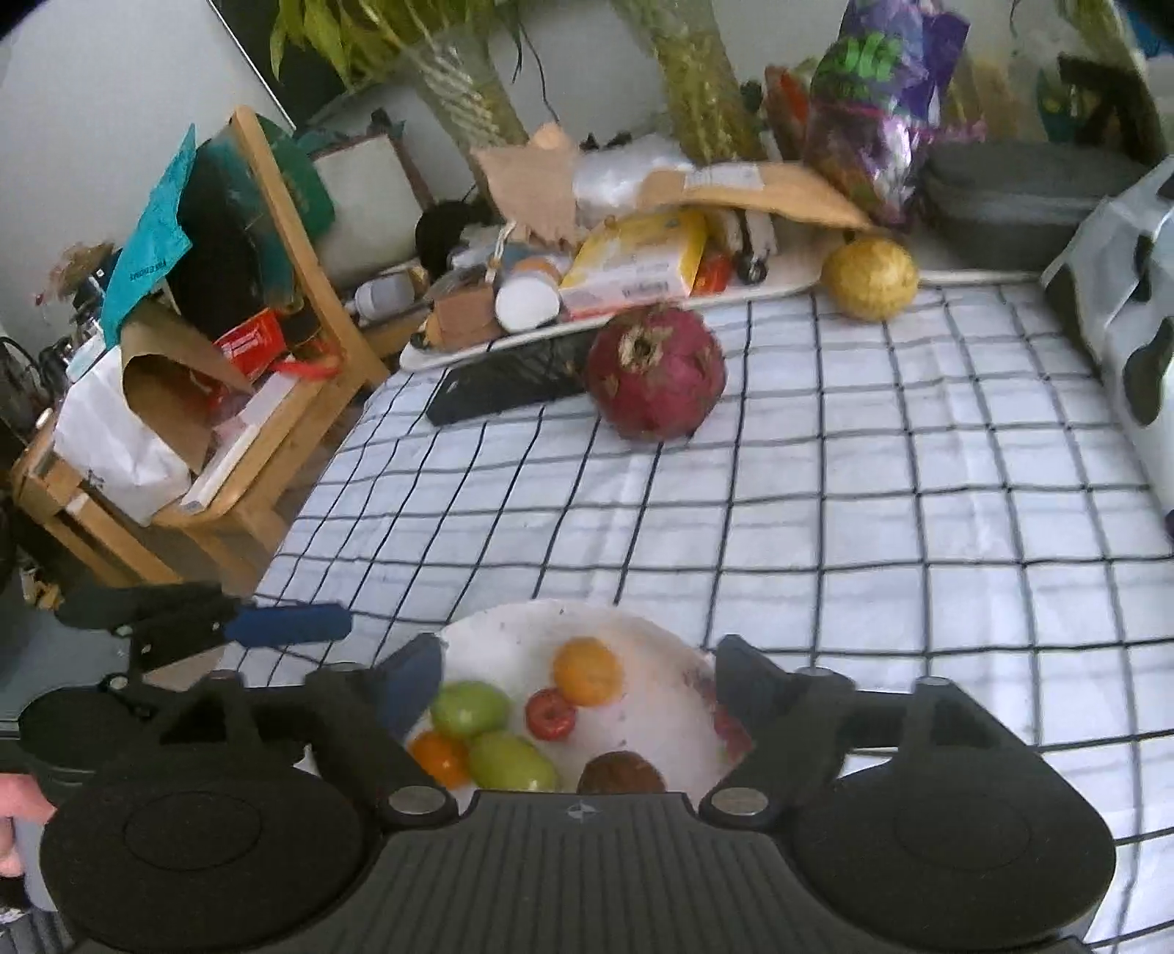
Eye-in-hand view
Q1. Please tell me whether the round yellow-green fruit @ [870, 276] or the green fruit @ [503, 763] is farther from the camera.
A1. The round yellow-green fruit.

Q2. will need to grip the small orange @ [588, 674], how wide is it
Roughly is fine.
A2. 3 cm.

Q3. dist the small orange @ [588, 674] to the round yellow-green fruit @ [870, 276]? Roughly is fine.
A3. 27 cm.

